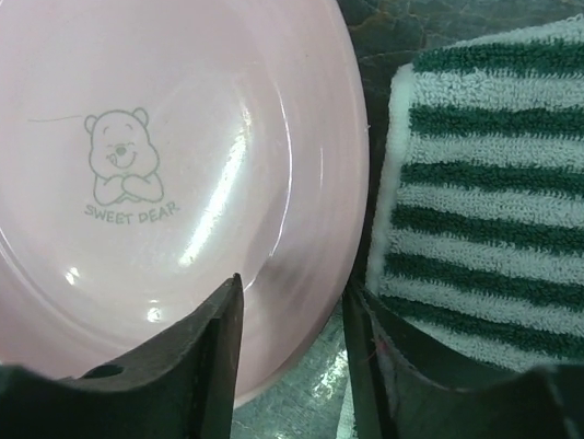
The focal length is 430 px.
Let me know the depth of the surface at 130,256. 17.2 cm
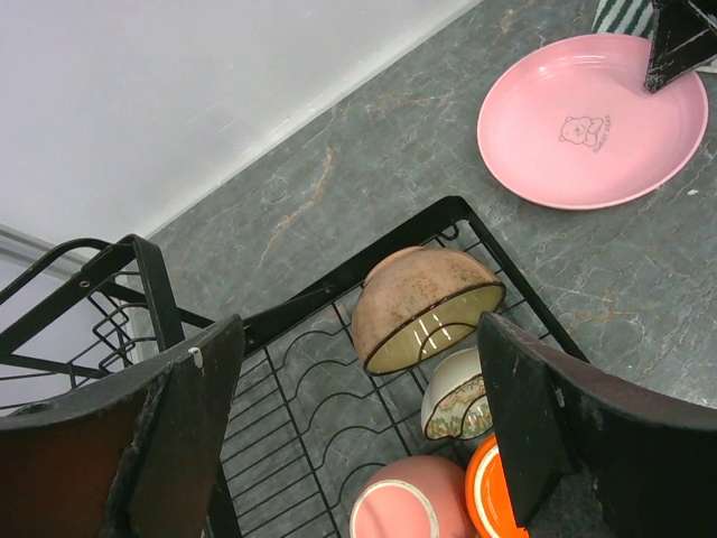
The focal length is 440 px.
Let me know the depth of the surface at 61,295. 27.8 cm
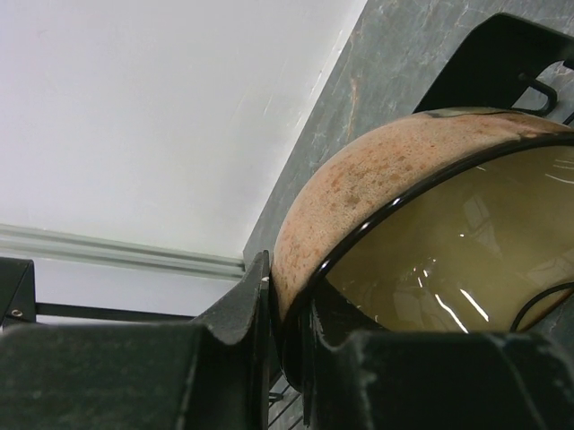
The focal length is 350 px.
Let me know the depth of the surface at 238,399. 6.1 cm
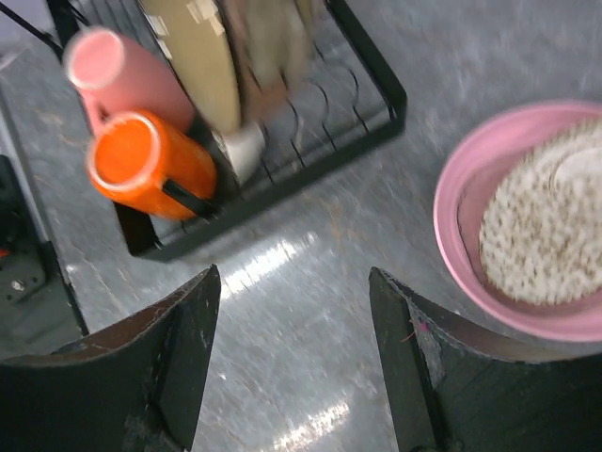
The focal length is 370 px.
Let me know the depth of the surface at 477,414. 6.2 cm
